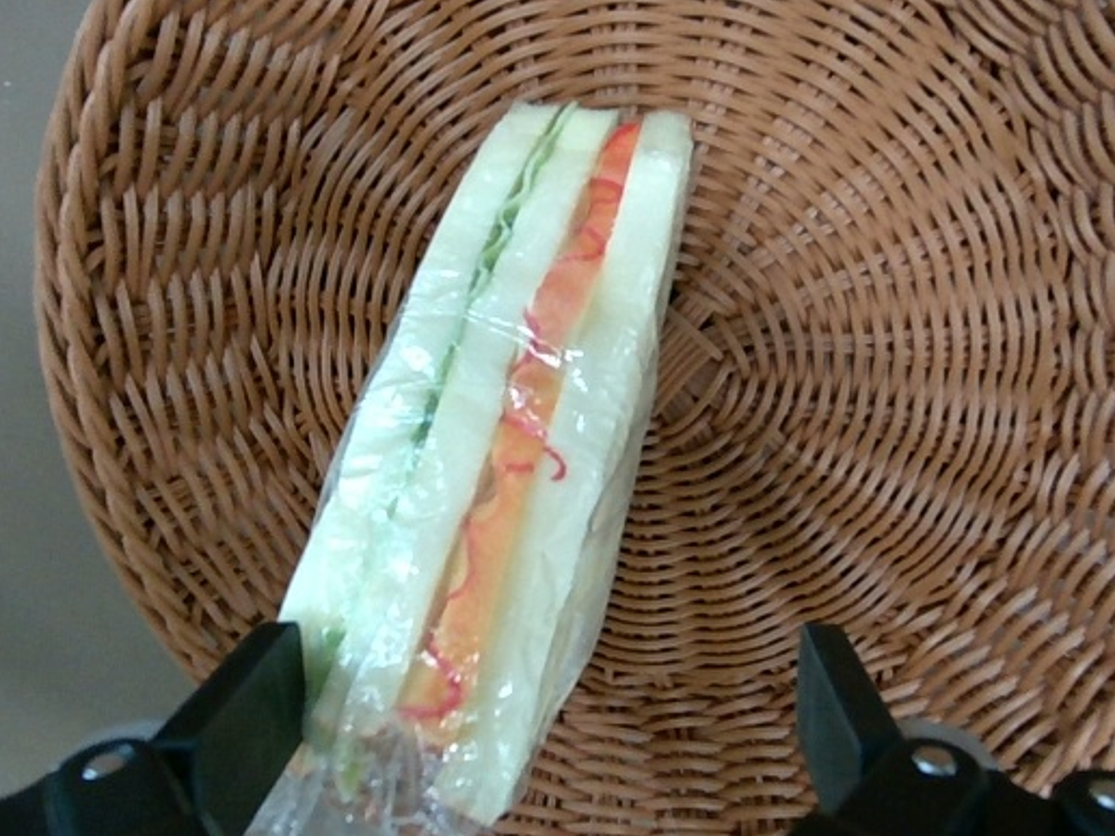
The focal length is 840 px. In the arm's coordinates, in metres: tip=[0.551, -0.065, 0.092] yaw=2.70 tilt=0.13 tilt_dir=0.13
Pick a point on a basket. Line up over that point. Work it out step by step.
Basket: pixel (984, 357)
Spot straight below the gripper: (559, 635)
Offset right in the picture ≈ 0.099 m
Offset up in the picture ≈ 0.039 m
Picture right, in the arm's axes = (cos(yaw), sin(yaw)) = (cos(2.70), sin(2.70)) = (-0.904, 0.427)
Picture up, in the arm's axes = (-sin(yaw), cos(yaw)) = (-0.427, -0.904)
Move = offset right × picture right + offset up × picture up = 0.099 × (-0.904, 0.427) + 0.039 × (-0.427, -0.904) = (-0.106, 0.007) m
Goal = tip + move = (0.551, -0.065) + (-0.106, 0.007) = (0.445, -0.058) m
Distance to move = √((-0.106)² + 0.007²) = 0.106 m
Lined up to begin with (within 0.02 m)? 0.106 ≥ 0.02, so no
